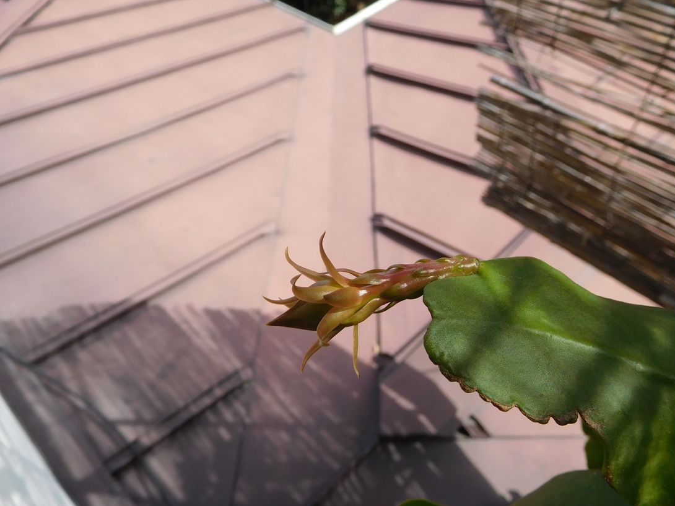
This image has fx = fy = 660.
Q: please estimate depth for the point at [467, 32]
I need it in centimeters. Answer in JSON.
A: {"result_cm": 375.2}
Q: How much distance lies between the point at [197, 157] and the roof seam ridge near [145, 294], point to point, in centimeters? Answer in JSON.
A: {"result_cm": 80.5}
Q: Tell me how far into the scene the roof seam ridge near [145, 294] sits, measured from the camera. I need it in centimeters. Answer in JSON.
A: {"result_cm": 259.3}
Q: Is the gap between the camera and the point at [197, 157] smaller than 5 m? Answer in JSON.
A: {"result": true}
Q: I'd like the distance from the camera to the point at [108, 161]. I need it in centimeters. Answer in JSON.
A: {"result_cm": 298.2}
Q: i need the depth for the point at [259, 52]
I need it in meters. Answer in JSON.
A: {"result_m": 3.781}
